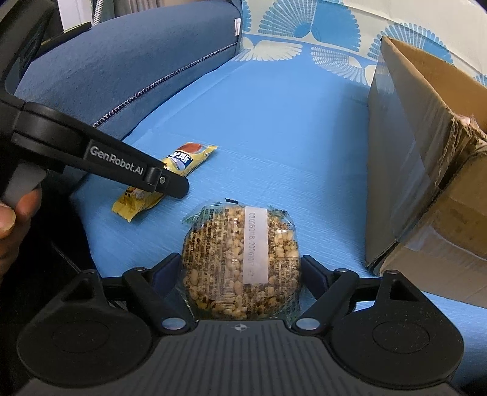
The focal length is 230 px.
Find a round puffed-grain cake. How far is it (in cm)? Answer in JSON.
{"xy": [241, 259], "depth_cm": 11.9}
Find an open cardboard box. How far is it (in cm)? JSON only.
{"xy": [404, 158], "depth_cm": 11.6}
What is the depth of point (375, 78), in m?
0.280
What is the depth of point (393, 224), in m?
0.117
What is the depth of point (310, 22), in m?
0.435
